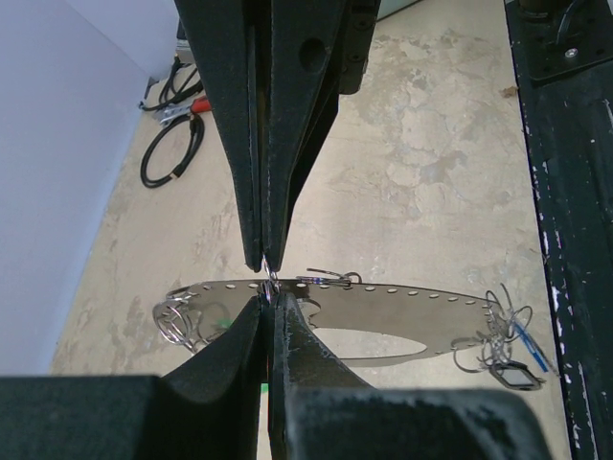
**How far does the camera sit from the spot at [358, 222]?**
It's about 43.9cm away.

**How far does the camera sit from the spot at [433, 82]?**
It's about 46.7cm away.

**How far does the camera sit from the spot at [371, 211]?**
It's about 43.5cm away.

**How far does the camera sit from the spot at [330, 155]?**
It's about 50.5cm away.

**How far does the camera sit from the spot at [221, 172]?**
It's about 61.6cm away.

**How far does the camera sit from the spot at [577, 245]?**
It's about 31.4cm away.

